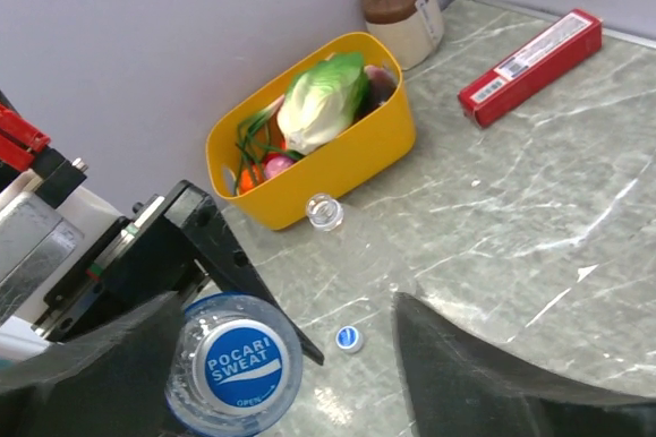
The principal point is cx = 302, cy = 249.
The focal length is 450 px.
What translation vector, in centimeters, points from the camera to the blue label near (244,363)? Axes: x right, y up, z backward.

[-1.9, -3.8, -14.7]

